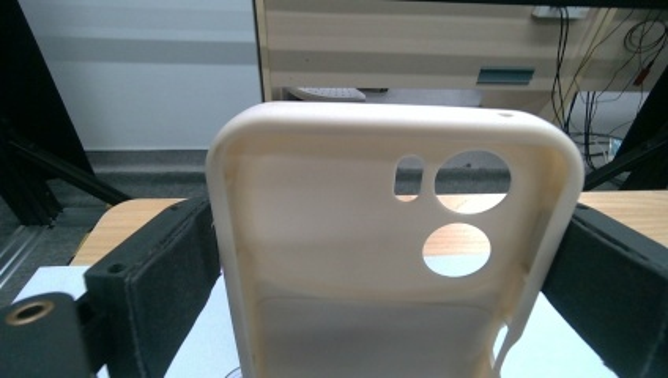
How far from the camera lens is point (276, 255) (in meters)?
0.086

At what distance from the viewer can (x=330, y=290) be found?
0.301ft

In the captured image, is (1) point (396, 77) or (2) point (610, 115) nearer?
(1) point (396, 77)

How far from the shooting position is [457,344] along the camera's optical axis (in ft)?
0.321

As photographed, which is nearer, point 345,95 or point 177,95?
point 177,95

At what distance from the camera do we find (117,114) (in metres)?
1.252

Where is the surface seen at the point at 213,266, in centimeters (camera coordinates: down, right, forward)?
(2.0, -3.1, 8.6)

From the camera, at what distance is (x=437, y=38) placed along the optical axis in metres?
1.197

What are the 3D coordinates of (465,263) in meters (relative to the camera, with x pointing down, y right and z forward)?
(0.057, 0.100, 0.260)

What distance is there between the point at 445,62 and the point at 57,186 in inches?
60.08

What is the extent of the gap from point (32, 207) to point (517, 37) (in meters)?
1.723

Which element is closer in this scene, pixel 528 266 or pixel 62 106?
pixel 528 266

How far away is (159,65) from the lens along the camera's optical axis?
1.153 metres

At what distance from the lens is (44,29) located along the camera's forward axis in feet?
3.480

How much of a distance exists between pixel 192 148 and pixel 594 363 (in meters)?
1.399

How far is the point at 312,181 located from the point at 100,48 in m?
1.360

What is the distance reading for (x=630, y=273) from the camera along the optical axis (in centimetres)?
6.3

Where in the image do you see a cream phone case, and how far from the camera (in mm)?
(331, 237), 84 mm
